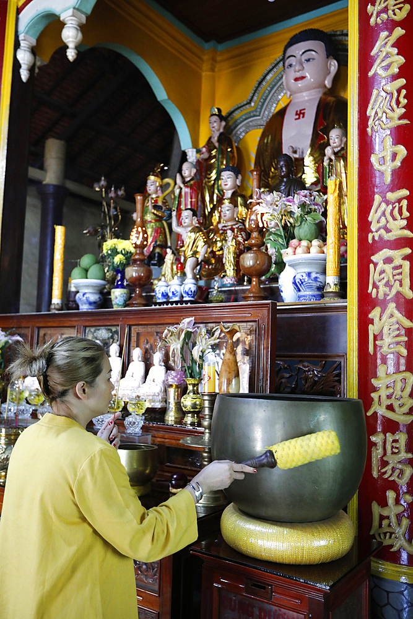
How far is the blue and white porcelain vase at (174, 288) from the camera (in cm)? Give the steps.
Opposite edges: (175, 275), (175, 301)
True size ≈ 13.1 cm
Size in the image = 301 - 275 = 26 px
Focal length ≈ 520 px
Depth = focal length × true size / size in the image = 520 × 13.1 / 26 = 262.0 cm
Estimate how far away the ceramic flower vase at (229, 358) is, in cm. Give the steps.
Opposite edges: (233, 325), (233, 393)
True size ≈ 23.8 cm
Size in the image = 393 - 325 = 68 px
Depth = focal length × true size / size in the image = 520 × 23.8 / 68 = 182.0 cm
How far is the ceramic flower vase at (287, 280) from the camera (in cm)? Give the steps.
Opposite edges: (286, 264), (289, 302)
True size ≈ 17.4 cm
Size in the image = √((289 - 286)² + (302 - 264)²) = 38 px
Depth = focal length × true size / size in the image = 520 × 17.4 / 38 = 238.1 cm
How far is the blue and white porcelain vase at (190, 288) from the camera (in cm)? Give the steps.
Opposite edges: (189, 278), (189, 301)
True size ≈ 11.2 cm
Size in the image = 301 - 278 = 23 px
Depth = focal length × true size / size in the image = 520 × 11.2 / 23 = 253.2 cm
